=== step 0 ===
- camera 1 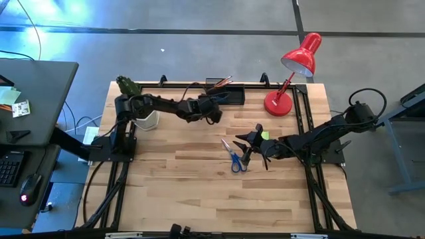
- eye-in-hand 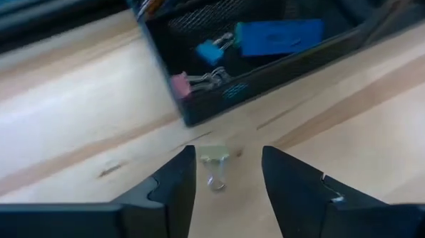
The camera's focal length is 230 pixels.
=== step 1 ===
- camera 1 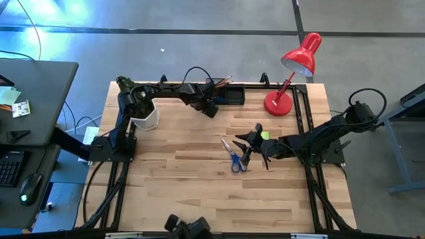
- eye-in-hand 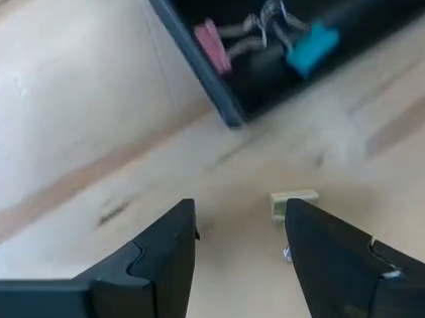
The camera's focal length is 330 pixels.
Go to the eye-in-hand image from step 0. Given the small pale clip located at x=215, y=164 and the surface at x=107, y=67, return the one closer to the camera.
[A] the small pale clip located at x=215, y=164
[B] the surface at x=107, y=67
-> [A] the small pale clip located at x=215, y=164
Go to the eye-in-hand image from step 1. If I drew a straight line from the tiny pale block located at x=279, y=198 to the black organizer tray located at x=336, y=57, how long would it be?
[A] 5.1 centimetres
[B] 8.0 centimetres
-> [A] 5.1 centimetres
